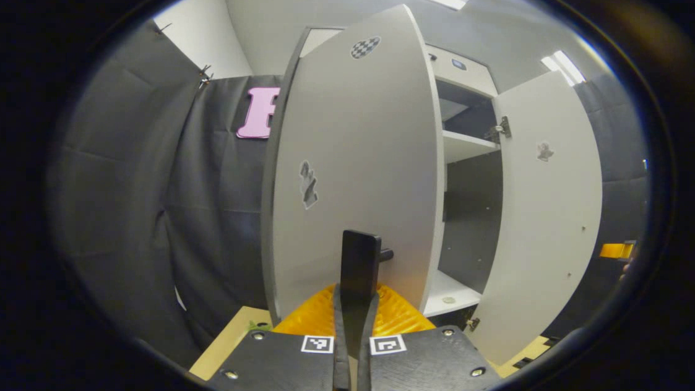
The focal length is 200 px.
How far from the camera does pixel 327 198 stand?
6.60 inches

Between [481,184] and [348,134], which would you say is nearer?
[348,134]

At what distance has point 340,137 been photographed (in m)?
0.16

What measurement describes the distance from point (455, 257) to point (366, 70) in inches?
20.72

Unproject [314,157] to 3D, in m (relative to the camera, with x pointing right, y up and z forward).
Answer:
(-0.031, 0.041, 0.183)

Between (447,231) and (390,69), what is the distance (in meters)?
0.51

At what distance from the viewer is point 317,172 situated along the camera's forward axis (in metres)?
0.18

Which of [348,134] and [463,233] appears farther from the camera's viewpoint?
[463,233]

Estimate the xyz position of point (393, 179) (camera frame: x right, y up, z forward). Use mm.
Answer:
(30, 12, 126)

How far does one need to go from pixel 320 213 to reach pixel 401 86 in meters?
0.14

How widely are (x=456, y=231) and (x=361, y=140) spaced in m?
0.46

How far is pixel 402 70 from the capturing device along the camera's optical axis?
4.57 inches

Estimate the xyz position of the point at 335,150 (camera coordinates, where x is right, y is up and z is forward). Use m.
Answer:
(-0.010, 0.044, 0.164)

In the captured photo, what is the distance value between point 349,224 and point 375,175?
48mm

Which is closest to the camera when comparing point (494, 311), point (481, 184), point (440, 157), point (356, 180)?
point (440, 157)

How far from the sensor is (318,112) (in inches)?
7.21

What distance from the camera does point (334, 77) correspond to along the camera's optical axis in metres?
0.17

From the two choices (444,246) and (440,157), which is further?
(444,246)

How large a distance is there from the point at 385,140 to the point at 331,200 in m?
0.07

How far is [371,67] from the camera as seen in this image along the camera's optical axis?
0.446ft

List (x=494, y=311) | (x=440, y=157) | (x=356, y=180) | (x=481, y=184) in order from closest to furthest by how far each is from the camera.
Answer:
(x=440, y=157) → (x=356, y=180) → (x=494, y=311) → (x=481, y=184)

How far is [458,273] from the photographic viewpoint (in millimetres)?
434

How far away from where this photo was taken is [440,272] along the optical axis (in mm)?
502
